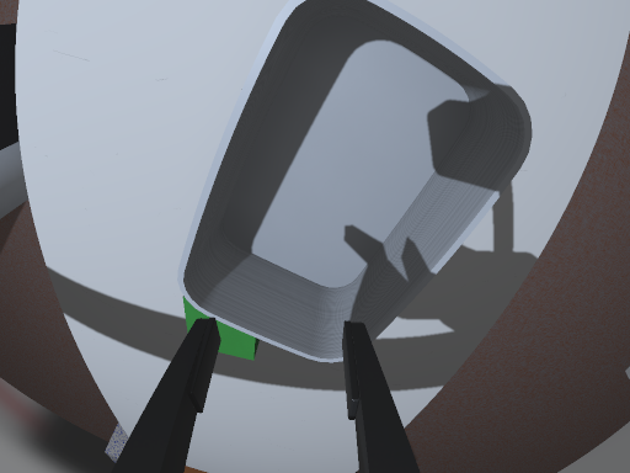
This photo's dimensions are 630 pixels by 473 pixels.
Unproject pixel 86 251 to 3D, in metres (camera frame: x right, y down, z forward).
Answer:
(-0.237, 0.016, 0.278)

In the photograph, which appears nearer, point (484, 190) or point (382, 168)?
point (484, 190)

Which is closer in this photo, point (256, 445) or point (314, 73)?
point (314, 73)

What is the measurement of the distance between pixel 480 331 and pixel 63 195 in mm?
430

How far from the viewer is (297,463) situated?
0.503 m

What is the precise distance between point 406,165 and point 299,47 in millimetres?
102

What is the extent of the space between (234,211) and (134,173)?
9.0 centimetres

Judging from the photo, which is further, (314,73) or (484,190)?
(314,73)

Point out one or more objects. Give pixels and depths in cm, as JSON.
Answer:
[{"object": "bin", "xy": [347, 175], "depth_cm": 21.3}]

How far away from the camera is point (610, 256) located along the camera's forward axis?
3.646 feet

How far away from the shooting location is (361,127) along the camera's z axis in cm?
19.5

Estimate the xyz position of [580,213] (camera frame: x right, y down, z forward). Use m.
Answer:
(1.104, -0.095, 1.031)

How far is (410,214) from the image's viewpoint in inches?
8.38

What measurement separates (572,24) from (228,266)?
305 millimetres

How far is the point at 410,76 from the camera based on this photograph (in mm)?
175

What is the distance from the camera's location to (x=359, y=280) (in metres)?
0.247

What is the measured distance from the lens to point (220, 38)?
0.174 metres

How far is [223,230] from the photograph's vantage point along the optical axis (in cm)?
24.2
